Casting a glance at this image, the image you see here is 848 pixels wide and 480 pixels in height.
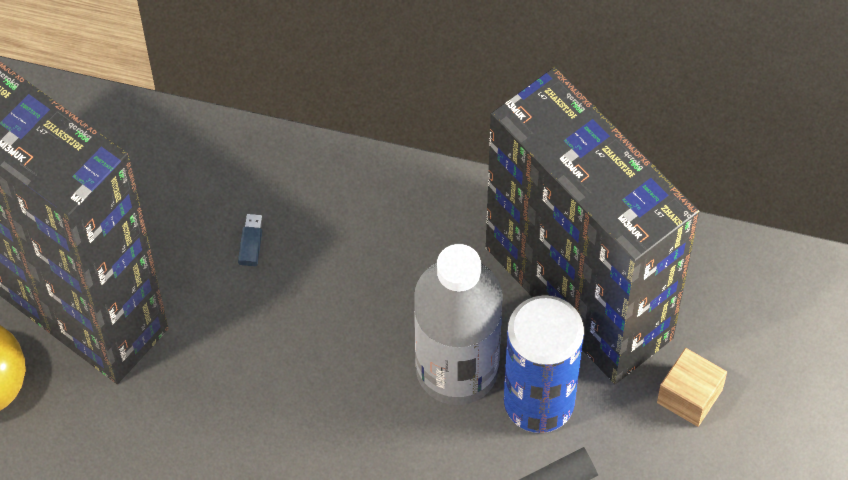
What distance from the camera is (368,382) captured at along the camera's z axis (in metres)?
1.86

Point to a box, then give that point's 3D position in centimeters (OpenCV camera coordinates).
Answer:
[587,221], at (11.2, -1.3, 169.7)

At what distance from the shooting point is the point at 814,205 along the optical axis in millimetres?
2442

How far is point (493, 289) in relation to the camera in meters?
1.74

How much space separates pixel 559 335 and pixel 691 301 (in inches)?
7.66

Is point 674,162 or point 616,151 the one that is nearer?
point 616,151

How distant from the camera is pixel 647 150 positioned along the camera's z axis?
2.43m

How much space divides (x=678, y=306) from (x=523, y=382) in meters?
0.14

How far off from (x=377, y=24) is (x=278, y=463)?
640 mm

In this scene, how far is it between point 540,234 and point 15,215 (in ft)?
1.24

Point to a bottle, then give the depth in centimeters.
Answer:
(457, 327), 173.7 centimeters

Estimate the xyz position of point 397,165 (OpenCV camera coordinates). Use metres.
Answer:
(-0.021, -0.058, 1.943)

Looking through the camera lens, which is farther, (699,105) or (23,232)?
(699,105)

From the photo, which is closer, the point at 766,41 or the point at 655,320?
the point at 655,320

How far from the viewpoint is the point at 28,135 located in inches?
64.52

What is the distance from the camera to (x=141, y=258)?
5.759ft

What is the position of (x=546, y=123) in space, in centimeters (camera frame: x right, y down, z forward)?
(8.5, -8.1, 171.7)

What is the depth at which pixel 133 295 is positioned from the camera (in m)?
1.78

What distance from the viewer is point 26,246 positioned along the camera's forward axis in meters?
1.74
